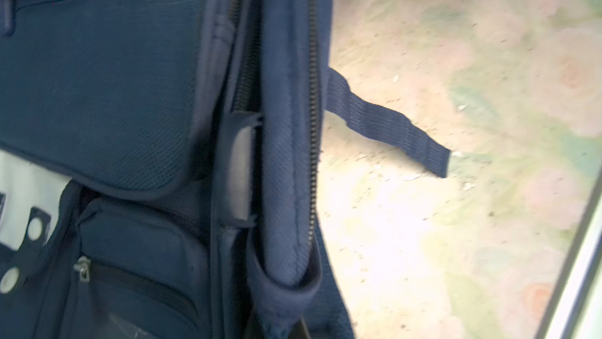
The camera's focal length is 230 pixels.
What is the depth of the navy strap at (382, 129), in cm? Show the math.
Real size ≈ 2.8 cm
Edges: (376, 139), (395, 111)
Size in the image = √((395 - 376)² + (139 - 111)²) = 34 px
Distance = focal length × real size / size in the image = 230 × 2.8 / 34 = 18.9 cm
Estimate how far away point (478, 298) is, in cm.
19.4
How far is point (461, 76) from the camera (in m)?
0.22
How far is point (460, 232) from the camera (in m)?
0.20
